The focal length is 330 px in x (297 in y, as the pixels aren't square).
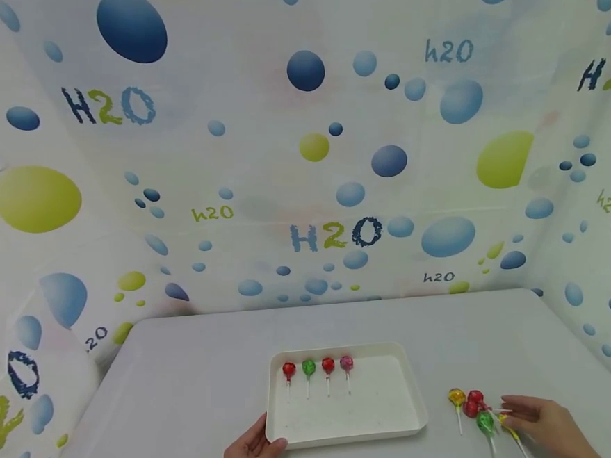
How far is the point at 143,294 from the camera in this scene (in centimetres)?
81.4

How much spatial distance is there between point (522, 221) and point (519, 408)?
18.03 inches

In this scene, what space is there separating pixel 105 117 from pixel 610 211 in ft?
2.955

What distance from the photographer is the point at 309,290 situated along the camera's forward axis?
0.821 m

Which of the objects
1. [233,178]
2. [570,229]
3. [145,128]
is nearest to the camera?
[145,128]

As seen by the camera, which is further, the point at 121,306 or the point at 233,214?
the point at 121,306

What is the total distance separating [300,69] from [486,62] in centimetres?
29.9

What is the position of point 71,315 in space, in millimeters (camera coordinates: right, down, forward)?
(-445, 184, 672)

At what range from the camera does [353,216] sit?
0.695 m

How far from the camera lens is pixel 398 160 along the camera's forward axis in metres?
0.616

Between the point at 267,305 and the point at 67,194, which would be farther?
the point at 267,305

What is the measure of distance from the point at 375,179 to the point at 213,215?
33.1 centimetres

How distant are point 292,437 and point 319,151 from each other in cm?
55.2

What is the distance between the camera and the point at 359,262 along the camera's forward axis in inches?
30.37

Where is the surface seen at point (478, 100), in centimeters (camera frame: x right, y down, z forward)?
(29.7, -24.5, 55.5)

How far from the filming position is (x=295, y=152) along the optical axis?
0.600 m

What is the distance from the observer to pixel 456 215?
0.699 metres

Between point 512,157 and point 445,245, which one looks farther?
point 445,245

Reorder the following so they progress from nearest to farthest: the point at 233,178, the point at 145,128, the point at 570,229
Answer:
the point at 145,128 → the point at 233,178 → the point at 570,229

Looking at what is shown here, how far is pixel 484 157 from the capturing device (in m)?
0.607

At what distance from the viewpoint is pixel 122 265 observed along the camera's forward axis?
752mm

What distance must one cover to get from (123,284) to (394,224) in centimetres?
62.1

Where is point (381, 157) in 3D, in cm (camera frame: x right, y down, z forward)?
(14.1, -14.8, 61.0)
